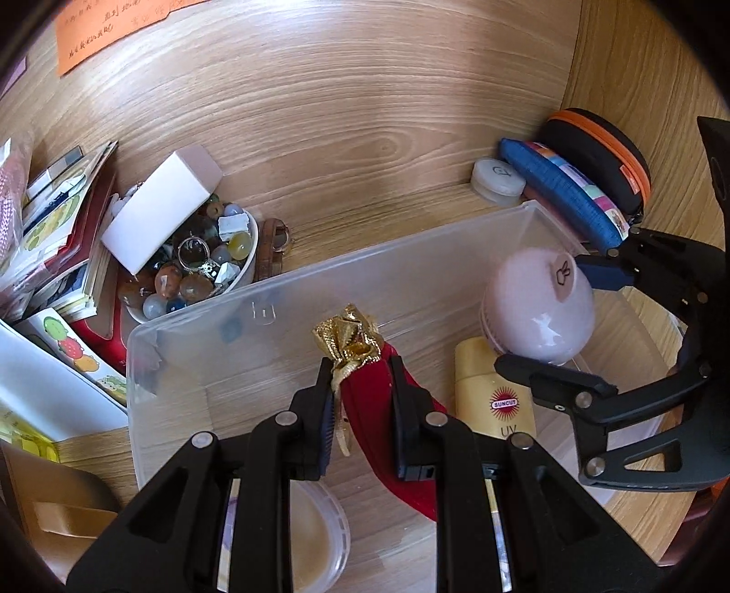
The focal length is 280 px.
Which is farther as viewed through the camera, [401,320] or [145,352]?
[401,320]

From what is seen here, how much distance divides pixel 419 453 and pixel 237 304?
100 mm

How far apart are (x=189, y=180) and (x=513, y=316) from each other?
0.170m

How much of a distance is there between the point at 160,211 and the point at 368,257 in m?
0.116

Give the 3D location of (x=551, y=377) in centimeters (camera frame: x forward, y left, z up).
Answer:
(9.3, -7.6, -3.4)

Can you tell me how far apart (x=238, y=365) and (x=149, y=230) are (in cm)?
10.4

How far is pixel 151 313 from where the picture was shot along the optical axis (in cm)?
13.2

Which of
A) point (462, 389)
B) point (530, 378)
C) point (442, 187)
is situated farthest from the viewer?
point (442, 187)

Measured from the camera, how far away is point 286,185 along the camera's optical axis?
0.220 meters

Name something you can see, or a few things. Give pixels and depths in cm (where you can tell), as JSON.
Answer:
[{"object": "round cream-lidded container", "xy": [314, 538]}, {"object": "yellow Suncut UV tube", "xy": [492, 391], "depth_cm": 13.5}, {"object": "clear plastic bin", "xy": [292, 291]}, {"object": "red velvet pouch", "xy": [369, 411]}, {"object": "white box", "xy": [160, 209], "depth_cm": 11.6}]

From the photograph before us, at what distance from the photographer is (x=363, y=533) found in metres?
0.115

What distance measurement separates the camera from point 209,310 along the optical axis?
11.7cm

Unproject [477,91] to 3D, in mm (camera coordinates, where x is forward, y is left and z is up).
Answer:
(215, -116, 210)

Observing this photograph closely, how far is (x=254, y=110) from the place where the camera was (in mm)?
160

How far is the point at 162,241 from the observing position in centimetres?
12.7

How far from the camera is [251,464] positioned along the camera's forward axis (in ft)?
0.190

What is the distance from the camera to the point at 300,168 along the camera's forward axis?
0.703 ft

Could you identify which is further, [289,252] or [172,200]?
[289,252]
